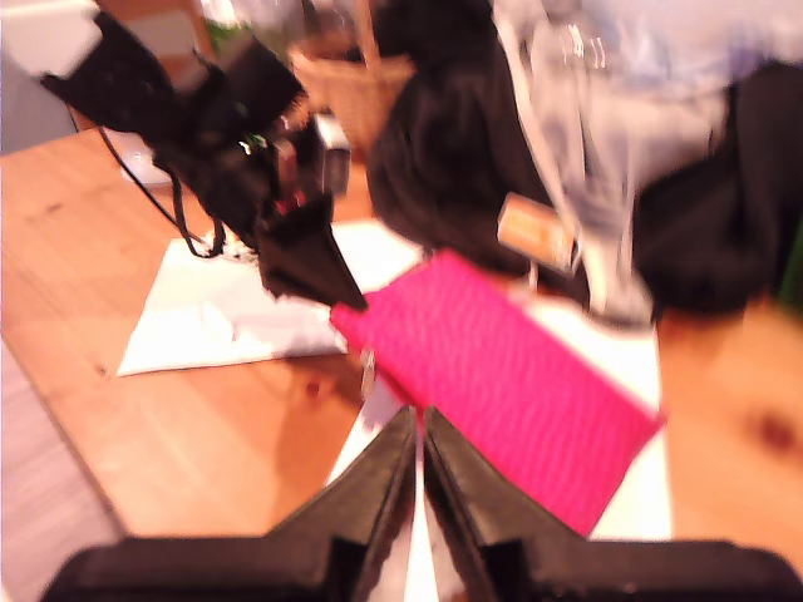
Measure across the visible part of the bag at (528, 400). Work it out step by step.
True span: about 20.2 cm
Opposite edges: (382, 290), (625, 473)
Span in pixels = sqrt((625 - 382)^2 + (473 - 290)^2) = 304 px
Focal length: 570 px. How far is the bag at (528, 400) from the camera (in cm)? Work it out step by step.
Distance from the camera = focal length * true span / span in pixels = 570 * 20.2 / 304 = 37.9 cm
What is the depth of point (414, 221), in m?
0.609
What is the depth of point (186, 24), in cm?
115.4
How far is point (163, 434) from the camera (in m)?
0.413
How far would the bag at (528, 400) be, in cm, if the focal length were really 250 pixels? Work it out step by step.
Distance from the camera = focal length * true span / span in pixels = 250 * 20.2 / 304 = 16.6 cm
